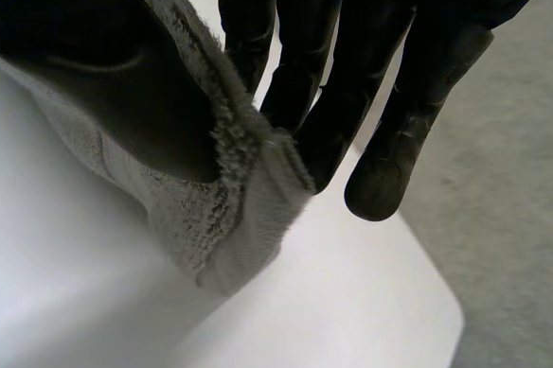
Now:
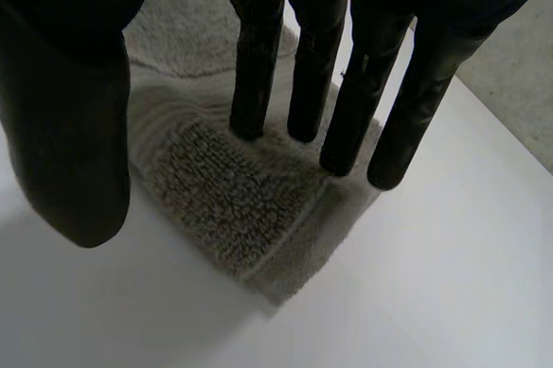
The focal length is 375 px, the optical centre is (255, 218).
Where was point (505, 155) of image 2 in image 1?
[389, 255]
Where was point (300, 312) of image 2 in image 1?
[153, 357]
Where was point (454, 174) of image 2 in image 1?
[321, 273]
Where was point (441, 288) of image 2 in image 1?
[263, 354]
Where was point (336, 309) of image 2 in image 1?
[177, 359]
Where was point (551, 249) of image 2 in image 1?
[391, 335]
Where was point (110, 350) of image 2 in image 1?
[45, 363]
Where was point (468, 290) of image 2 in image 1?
[285, 358]
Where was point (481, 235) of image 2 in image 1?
[320, 321]
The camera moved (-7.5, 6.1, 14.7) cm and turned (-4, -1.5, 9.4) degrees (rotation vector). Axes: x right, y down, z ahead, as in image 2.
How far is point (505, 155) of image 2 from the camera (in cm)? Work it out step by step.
In image 1: (389, 255)
Lens distortion: small
Without the rotation = (389, 255) rotated by (4, 1.5, -9.4) degrees = (402, 206)
Parallax in x = 402 - 505 = -103 px
Pixels from centre = 402 - 255 = 147 px
Depth = (focal length * move right - pixels from centre * move ahead) / parallax = (375 * (-7.5) - 147 * 14.7) / (-103) = (-2812.5 - 2160.9) / (-103) = -4973.4 / (-103) = 48.3 cm
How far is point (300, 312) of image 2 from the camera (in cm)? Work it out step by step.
In image 1: (153, 357)
Lens distortion: small
Without the rotation = (153, 357) rotated by (4, 1.5, -9.4) degrees = (187, 341)
Parallax in x = 187 - 300 = -113 px
Pixels from centre = 187 - 255 = -68 px
Depth = (focal length * move right - pixels from centre * move ahead) / parallax = (375 * (-7.5) - (-68) * 14.7) / (-113) = (-2812.5 - (-999.6)) / (-113) = -1812.9 / (-113) = 16.0 cm
